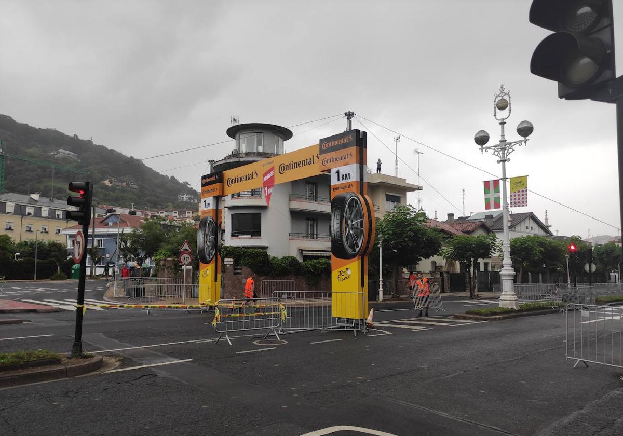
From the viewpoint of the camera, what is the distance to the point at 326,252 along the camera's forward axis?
38312 millimetres

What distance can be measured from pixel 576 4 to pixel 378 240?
1112 inches

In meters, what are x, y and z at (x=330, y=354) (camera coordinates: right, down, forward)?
(0.40, 2.82, 9.02)

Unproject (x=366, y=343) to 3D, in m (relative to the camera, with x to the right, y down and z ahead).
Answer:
(1.32, 3.01, 10.42)

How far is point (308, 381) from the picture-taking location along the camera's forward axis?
6672mm

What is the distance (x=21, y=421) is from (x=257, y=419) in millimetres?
2638

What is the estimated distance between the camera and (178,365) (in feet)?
25.9

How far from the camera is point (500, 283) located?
47.5 metres

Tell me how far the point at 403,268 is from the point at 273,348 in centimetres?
3139

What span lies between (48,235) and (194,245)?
54648 mm

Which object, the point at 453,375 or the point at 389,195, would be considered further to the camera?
the point at 389,195

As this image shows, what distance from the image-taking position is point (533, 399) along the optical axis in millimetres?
5836

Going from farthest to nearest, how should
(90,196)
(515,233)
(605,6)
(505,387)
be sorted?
(515,233) → (90,196) → (505,387) → (605,6)

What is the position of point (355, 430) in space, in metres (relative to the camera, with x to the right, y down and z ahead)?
(0.46, 2.24, 4.58)

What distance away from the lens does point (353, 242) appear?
13.4m

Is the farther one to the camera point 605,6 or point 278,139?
point 278,139

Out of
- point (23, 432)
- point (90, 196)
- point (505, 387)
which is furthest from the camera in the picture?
point (90, 196)

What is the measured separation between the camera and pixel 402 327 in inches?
547

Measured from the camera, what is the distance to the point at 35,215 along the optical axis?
254 feet

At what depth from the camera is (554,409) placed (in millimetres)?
5445

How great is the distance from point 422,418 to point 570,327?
1182 centimetres

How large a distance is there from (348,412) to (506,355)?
208 inches
